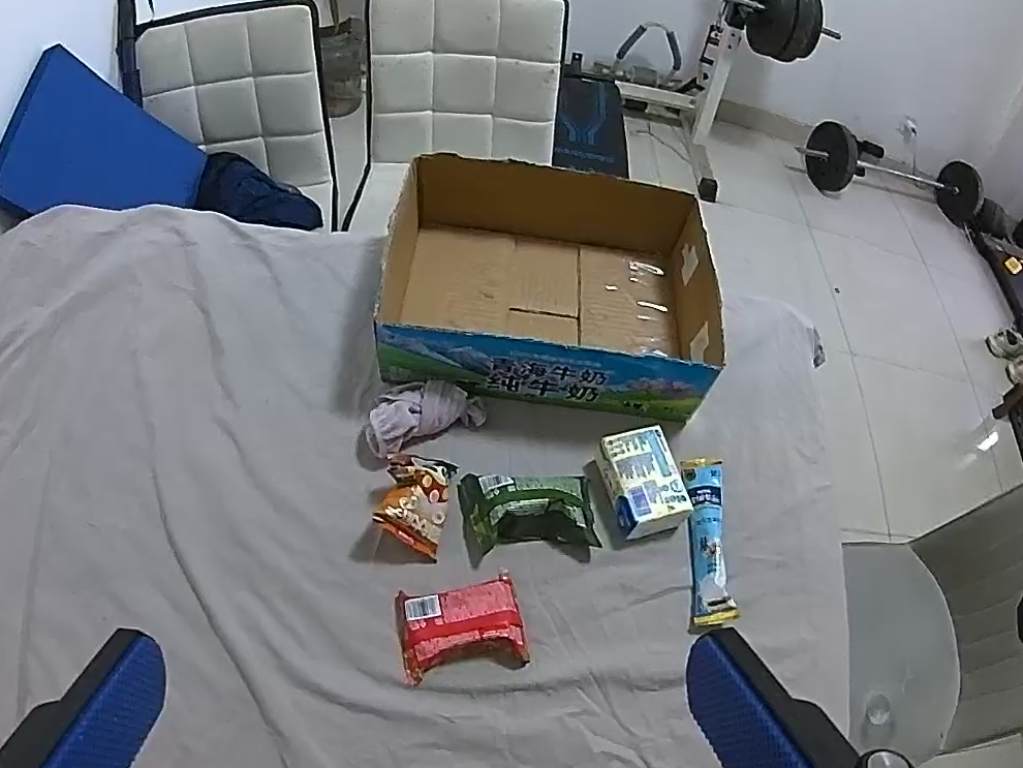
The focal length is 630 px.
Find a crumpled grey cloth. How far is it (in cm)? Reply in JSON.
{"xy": [421, 411], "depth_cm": 60.7}
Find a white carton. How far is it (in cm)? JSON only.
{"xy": [643, 484], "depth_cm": 55.7}
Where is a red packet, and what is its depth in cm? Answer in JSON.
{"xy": [462, 623], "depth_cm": 51.0}
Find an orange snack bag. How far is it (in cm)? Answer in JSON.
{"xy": [415, 515], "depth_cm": 54.5}
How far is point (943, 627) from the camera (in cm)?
76.3
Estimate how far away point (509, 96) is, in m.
1.140
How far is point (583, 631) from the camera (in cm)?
53.1
